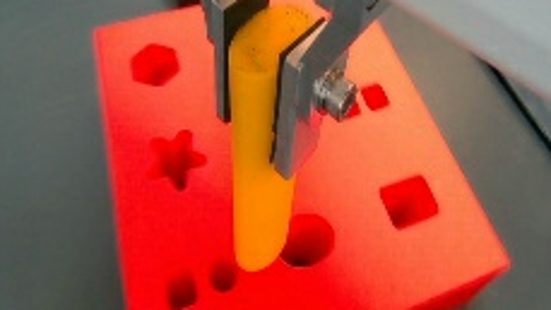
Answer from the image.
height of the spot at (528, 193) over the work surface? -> 0.00 meters
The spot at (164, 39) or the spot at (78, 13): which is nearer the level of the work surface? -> the spot at (78, 13)
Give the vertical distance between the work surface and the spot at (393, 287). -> 0.05 meters
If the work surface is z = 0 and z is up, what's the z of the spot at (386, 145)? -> 0.05 meters
